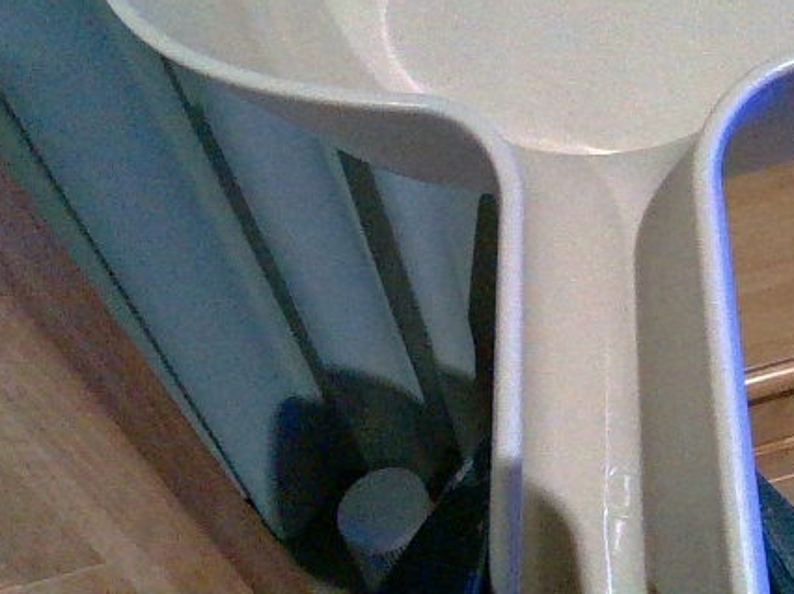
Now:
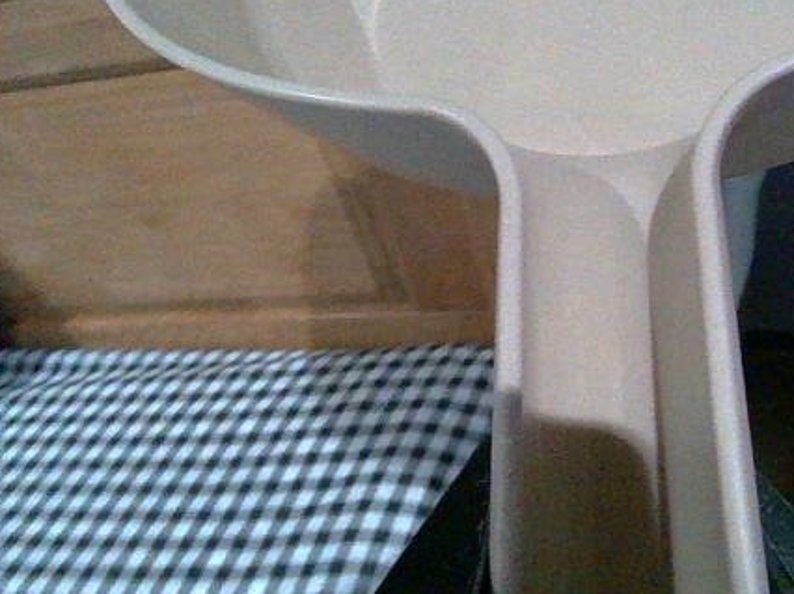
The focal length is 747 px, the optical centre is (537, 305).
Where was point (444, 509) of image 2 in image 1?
on the gripper
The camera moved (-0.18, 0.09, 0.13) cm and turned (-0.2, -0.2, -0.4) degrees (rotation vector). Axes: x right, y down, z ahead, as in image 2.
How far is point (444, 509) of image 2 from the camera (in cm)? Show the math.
Same point in image 1: it moves with the camera, so can't triangulate
Depth ≈ 8.3 cm
